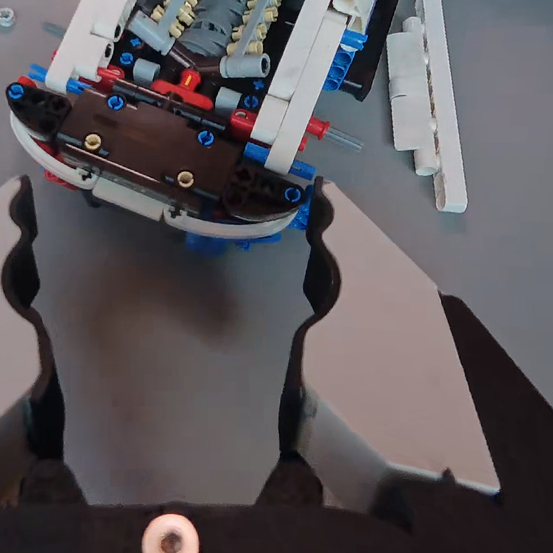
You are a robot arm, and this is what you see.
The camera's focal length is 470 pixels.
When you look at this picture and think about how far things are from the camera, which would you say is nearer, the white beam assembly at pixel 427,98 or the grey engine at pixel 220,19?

Closer: the grey engine

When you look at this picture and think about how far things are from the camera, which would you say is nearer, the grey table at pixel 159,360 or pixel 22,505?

Closer: pixel 22,505

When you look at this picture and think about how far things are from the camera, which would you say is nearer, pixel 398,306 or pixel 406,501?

Closer: pixel 406,501

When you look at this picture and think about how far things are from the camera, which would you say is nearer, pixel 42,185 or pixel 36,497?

Closer: pixel 36,497

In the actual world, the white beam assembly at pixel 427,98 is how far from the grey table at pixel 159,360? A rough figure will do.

They're about 0.15 m apart.

